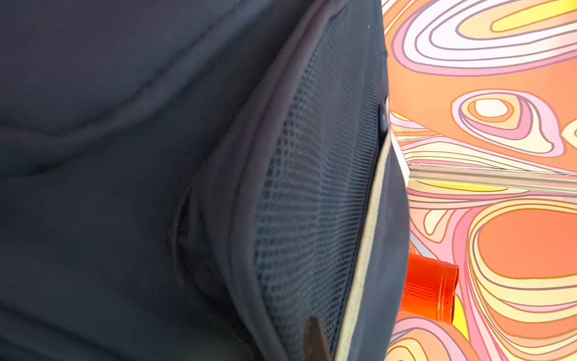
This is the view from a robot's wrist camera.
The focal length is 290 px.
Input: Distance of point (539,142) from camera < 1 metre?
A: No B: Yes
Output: B
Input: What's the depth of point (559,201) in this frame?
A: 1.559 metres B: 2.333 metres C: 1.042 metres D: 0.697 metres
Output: D
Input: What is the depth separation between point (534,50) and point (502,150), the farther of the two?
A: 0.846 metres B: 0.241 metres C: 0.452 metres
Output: B
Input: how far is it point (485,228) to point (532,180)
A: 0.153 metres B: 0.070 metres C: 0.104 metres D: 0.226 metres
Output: A
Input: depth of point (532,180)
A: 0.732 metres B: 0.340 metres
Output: A
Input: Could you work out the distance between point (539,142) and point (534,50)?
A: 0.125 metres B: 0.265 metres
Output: B
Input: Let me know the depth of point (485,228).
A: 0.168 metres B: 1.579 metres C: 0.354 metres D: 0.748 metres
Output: D
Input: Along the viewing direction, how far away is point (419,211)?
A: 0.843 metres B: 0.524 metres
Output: A
